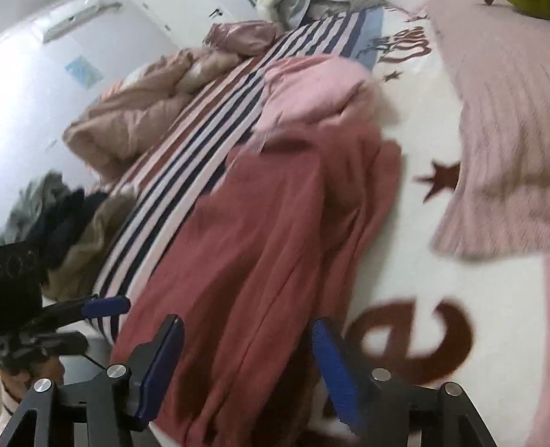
The actual distance between pixel (439, 149) and pixel (432, 242) is close to 100 millimeters.
The actual distance between pixel (458, 149) and pixel (143, 183) is close to 619 millimeters.
The actual distance between pixel (120, 144) and pixel (291, 200) is close to 806 millimeters.
Measured from the camera, pixel (143, 183) is 583 millimeters away.
